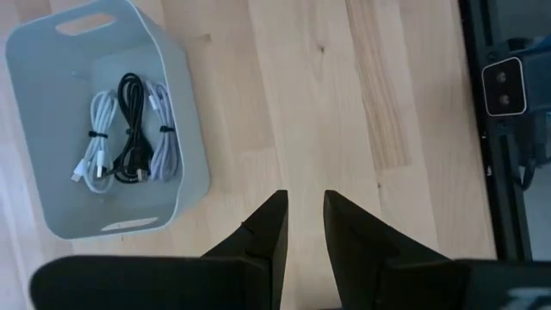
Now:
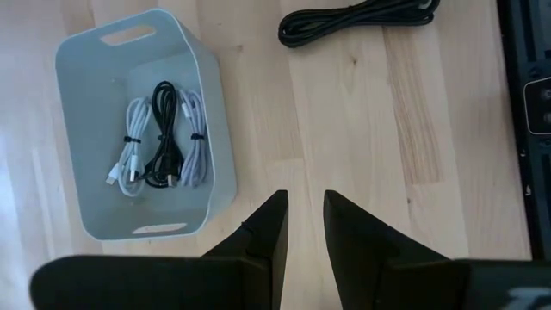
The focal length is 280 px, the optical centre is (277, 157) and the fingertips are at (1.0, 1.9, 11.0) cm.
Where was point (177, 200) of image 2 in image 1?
[148, 194]
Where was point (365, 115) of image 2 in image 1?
[334, 102]
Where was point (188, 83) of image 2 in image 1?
[154, 74]
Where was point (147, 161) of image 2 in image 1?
[115, 156]
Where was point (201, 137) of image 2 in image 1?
[170, 129]
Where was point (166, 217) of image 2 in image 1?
[137, 212]
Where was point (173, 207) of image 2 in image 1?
[144, 201]
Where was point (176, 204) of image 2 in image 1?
[147, 199]
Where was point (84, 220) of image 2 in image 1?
[48, 220]
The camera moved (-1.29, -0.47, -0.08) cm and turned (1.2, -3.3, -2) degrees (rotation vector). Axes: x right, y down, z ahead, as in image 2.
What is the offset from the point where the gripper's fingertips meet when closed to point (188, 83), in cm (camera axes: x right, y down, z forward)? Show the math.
Match in image 1: (154, 74)
Lens distortion: small
Corrected for the turn = (154, 74) rotated by (-1.2, 3.3, 2) degrees = (176, 78)
Parallax in x = 176 - 188 = -12 px
Pixels from centre = 176 - 277 = -101 px
Depth = (focal length * move right - pixels from centre * move ahead) / parallax = (280 * (-1.29) - (-101) * (-0.08)) / (-12) = (-361.2 - 8.08) / (-12) = -369.28 / (-12) = 30.8 cm
Right of the camera = (x - centre x) * depth / focal length = (188 - 277) * 30.8 / 280 = -9.8 cm
Down from the camera = (y - centre y) * depth / focal length = (83 - 157) * 30.8 / 280 = -8.1 cm
From the fingertips = (right, down, depth) - fingertips = (-9.8, -8.1, 30.8) - (1.0, 1.9, 11.0) = (-10.8, -10.0, 19.8) cm
Would the fingertips close on that exact spot? no
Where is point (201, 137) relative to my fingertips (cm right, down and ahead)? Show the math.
Match in image 1: (170, 129)
Lens distortion: small
Corrected for the turn = (170, 129) rotated by (-1.2, 3.3, 2) degrees = (189, 132)
Parallax in x = 189 - 201 = -12 px
Pixels from centre = 189 - 277 = -88 px
Depth = (focal length * move right - pixels from centre * move ahead) / parallax = (280 * (-1.29) - (-88) * (-0.08)) / (-12) = (-361.2 - 7.04) / (-12) = -368.24 / (-12) = 30.7 cm
Right of the camera ~ -8.5 cm
Down from the camera ~ -2.2 cm
From the fingertips = (right, down, depth) - fingertips = (-8.5, -2.2, 30.7) - (1.0, 1.9, 11.0) = (-9.5, -4.1, 19.7) cm
Would the fingertips close on that exact spot? no
